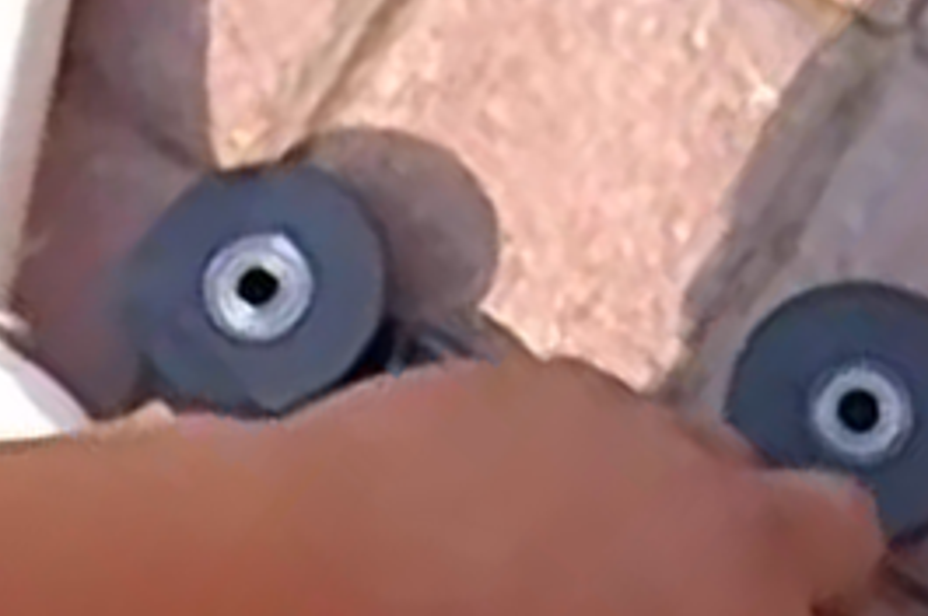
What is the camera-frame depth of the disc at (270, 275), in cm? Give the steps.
Opposite edges: (119, 290), (389, 289)
True size across the view ≈ 5.5 cm
Apparent size = √((389 - 119)² + (290 - 289)²) = 270 px
Focal length ≈ 2730 px
Distance from the camera = focal length × true size / apparent size = 2730 × 5.5 / 270 = 55.6 cm
